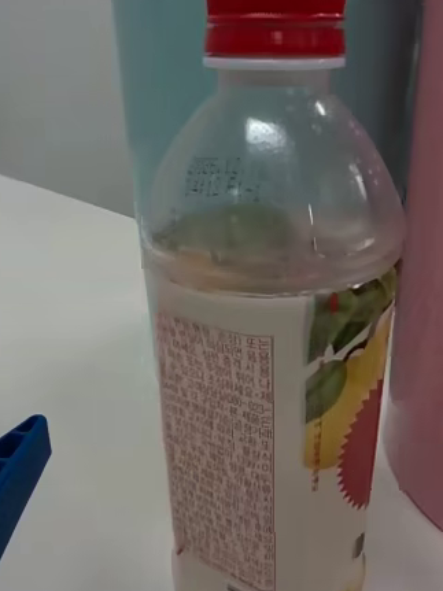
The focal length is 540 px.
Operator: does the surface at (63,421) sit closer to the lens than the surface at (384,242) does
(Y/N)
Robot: N.
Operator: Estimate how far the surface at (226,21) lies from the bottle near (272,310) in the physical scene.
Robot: About 2.4 inches.
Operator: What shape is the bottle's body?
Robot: The bottle's body is roughly cylindrical, narrowing toward the neck.
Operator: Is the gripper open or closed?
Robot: I can't tell for sure, because only one blue tip is visible at the left edge.
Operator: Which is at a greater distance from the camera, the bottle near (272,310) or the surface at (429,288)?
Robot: The surface at (429,288).
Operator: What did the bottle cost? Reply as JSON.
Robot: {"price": null, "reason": "The price can't be told from the photo."}
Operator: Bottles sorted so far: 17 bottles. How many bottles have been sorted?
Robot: 17 bottles
